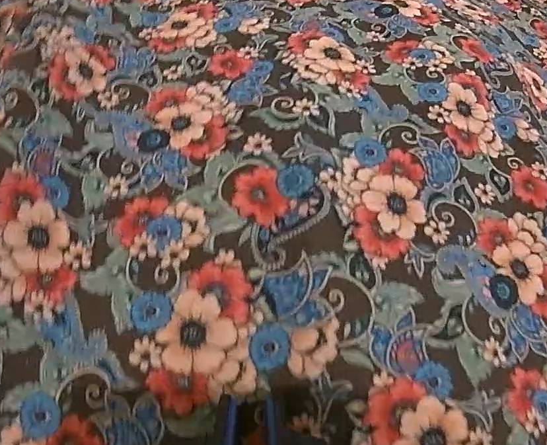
What's the camera depth reading for the point at (x=15, y=301)?
=> 0.119 m
What distance is the point at (x=472, y=196) from the camera at?
=> 0.147 m
What's the depth to the point at (x=315, y=315)?
=> 0.124 m
Tell me whether the point at (x=335, y=93) is closer to the camera than the point at (x=477, y=246). Answer yes or no.
=> no
The point at (x=459, y=202) to the point at (x=472, y=196), how far?
=> 0.007 m
Please tell me the depth of the point at (x=459, y=202) as seen from the camera.
=> 0.145 m
camera to the point at (x=247, y=159) distance pls
=> 0.154 m
Give me the direct distance from the point at (x=335, y=93) to the point at (x=315, y=315).
=> 0.101 m
